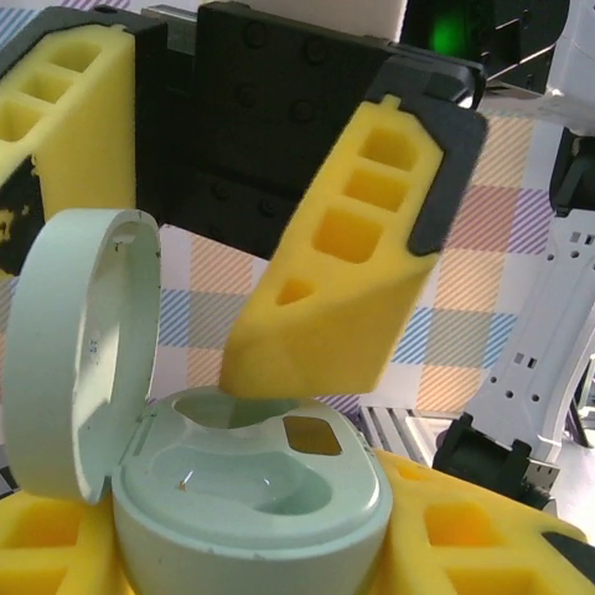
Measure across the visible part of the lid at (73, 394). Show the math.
Actual size ≈ 3.6 cm
Edges: (60, 497), (99, 209)
Size in pixels = √((99 − 60)² + (497 − 209)²) = 291 px
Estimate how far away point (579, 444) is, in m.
0.68
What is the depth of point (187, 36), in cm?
13.6
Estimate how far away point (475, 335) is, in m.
0.71
